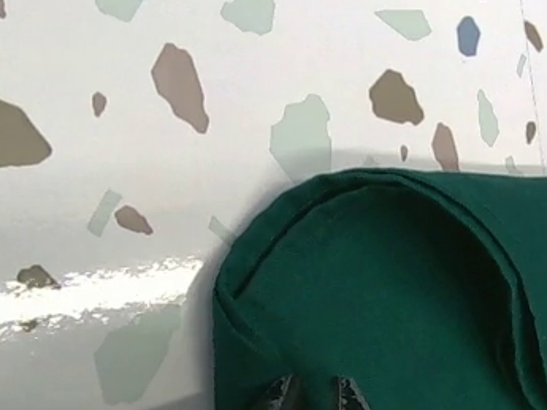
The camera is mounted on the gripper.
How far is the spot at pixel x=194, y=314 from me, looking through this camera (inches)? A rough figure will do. 6
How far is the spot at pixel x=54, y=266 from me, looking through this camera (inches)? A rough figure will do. 5
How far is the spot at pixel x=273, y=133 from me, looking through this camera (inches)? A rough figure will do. 6
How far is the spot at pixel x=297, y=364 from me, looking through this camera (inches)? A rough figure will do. 6
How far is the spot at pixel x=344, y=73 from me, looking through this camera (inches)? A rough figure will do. 7
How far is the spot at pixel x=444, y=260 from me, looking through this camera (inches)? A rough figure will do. 8
